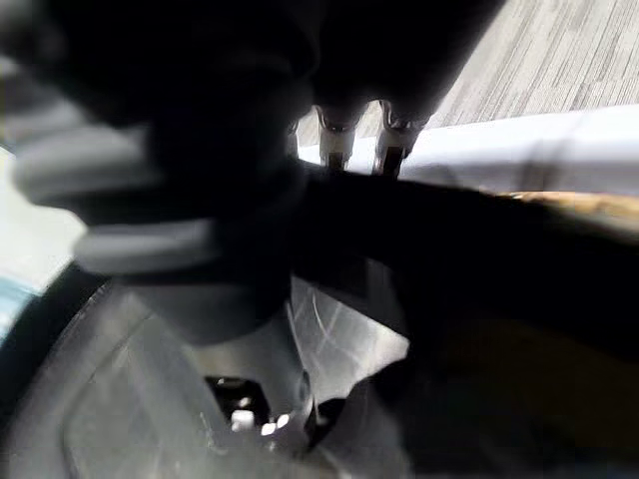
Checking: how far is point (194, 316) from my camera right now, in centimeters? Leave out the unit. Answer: 6.5
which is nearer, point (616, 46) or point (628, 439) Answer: point (628, 439)
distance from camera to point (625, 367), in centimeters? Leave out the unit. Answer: 7.4
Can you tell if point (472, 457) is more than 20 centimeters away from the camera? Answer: No.
